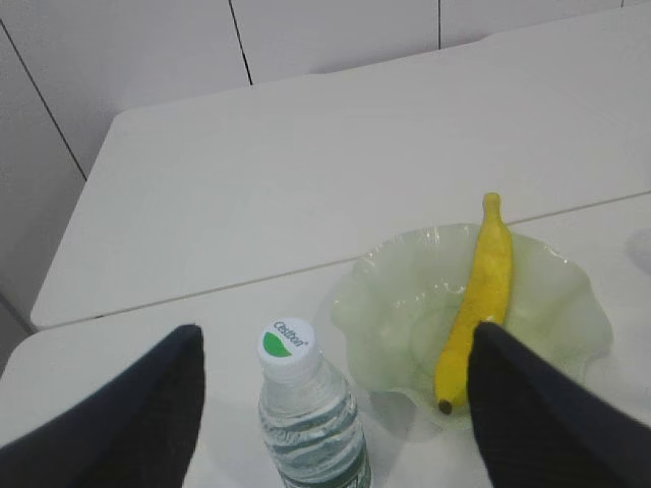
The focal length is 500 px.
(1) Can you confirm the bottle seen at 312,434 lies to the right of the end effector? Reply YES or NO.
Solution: NO.
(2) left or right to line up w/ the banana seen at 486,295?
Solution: Right.
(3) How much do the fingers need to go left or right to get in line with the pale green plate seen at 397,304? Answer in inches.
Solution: Right: 2.5 in.
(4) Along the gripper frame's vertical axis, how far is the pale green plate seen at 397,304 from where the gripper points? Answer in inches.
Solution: Down: 6.8 in.
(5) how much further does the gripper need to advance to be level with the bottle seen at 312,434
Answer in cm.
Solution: 11.5 cm.
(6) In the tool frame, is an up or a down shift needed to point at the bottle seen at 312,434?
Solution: Down.
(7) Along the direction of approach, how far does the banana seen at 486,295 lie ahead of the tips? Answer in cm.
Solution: 29.3 cm.
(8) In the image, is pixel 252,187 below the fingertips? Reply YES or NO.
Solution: NO.
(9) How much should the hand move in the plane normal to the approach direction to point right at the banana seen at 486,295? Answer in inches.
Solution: Right: 5.4 in / down: 5.6 in.
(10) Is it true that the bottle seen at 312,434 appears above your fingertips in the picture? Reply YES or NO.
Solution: NO.
